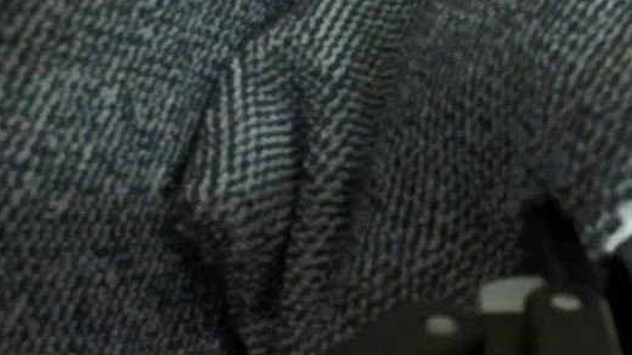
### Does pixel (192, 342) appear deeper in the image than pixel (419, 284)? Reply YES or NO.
YES

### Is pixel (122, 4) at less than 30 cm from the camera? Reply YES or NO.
YES

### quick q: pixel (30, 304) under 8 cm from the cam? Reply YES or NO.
NO

